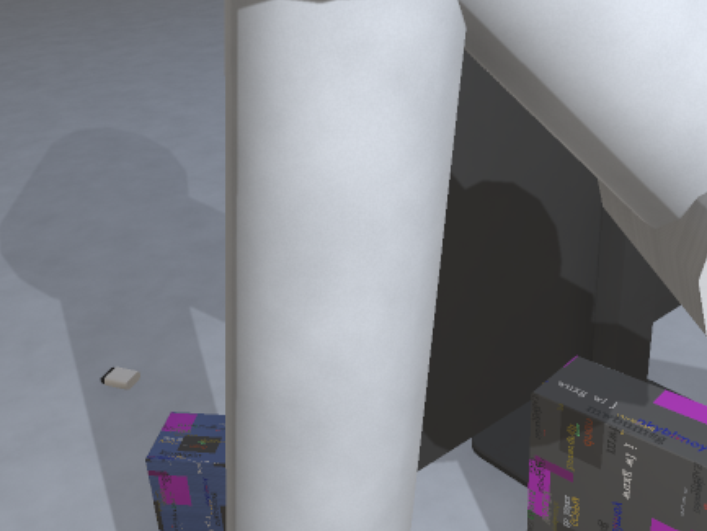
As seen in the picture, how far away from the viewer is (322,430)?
31.5 cm

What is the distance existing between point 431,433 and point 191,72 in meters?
1.681

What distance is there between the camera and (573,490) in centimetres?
66.5

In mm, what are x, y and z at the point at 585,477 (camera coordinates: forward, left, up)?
(653, -162, -149)

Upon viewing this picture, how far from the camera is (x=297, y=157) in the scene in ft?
0.893

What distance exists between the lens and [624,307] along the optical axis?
82.3 cm

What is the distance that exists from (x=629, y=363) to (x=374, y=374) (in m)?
0.610

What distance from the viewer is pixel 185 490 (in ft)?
2.600

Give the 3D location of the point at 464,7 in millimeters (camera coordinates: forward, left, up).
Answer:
(269, -33, 76)

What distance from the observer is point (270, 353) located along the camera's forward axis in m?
0.307

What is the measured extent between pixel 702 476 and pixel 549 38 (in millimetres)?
404

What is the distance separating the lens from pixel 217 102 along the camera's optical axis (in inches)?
79.19

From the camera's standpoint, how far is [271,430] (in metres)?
0.321

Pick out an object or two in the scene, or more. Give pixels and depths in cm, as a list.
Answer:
- box [657,507]: 61.8 cm
